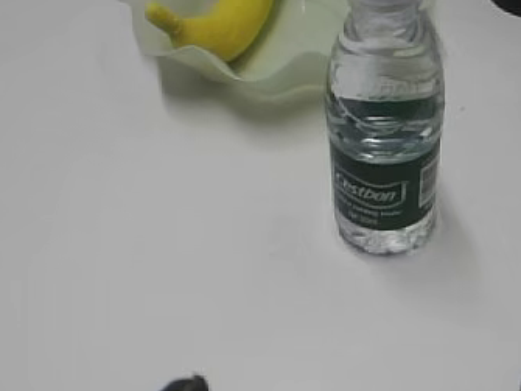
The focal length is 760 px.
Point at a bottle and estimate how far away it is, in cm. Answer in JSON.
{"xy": [383, 100], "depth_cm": 34.6}
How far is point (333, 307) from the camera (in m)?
0.411
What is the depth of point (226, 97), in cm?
51.9
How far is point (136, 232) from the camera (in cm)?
44.9
